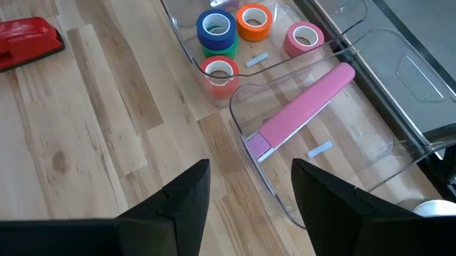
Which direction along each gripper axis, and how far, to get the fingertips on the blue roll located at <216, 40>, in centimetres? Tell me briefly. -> It's 3.3cm left, 5.8cm up and 27.7cm forward in the gripper's frame.
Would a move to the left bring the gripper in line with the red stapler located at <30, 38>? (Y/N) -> Y
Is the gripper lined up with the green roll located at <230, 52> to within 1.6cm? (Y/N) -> N
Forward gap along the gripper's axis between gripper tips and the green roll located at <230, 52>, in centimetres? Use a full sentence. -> Moving straight along its axis, the tool tip reaches the level of the green roll located at <230, 52> after 30.1cm.
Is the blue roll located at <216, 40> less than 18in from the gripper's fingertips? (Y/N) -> Y
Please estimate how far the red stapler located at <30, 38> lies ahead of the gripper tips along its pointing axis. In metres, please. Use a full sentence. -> To be level with the red stapler located at <30, 38>, the gripper must still advance 0.272m.
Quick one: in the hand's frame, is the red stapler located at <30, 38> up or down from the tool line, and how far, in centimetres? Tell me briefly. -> It's 6.1cm up.
